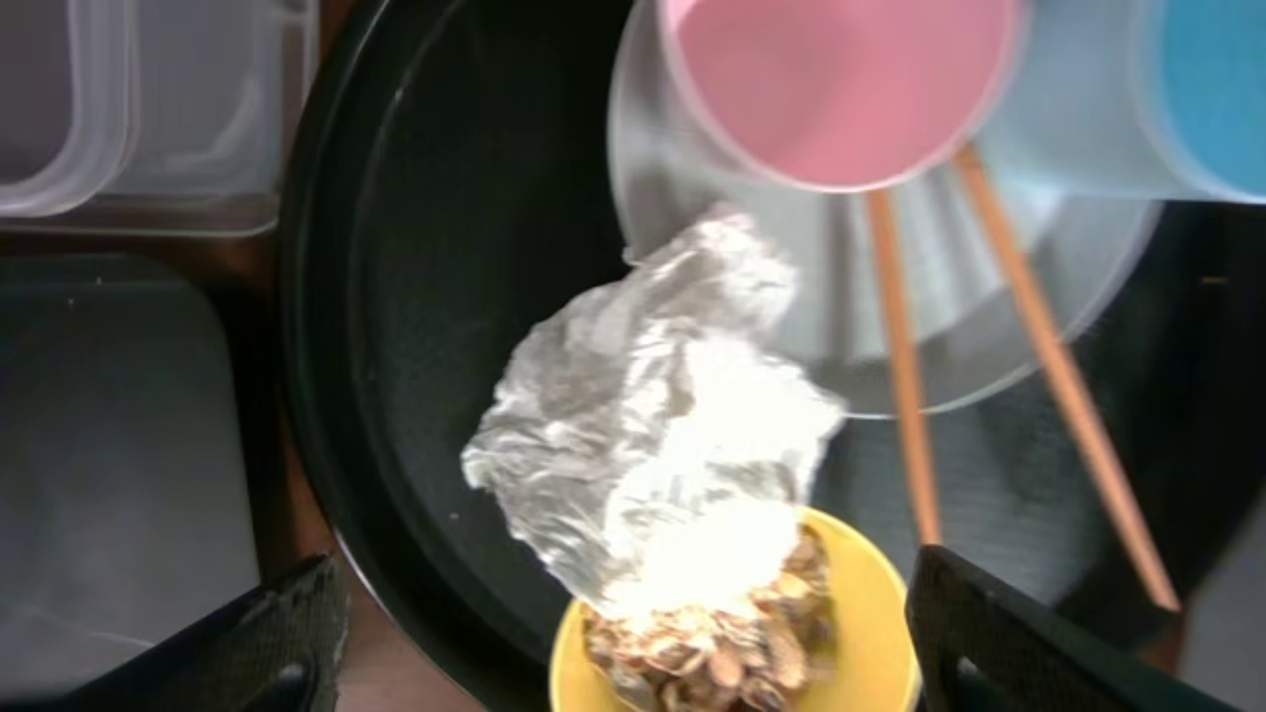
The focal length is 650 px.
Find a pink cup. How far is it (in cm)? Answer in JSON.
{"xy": [837, 89], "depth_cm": 14.9}
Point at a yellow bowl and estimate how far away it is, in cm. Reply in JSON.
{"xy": [863, 681], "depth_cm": 22.3}
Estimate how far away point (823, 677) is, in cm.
23.3
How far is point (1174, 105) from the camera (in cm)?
14.2
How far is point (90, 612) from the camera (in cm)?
22.7
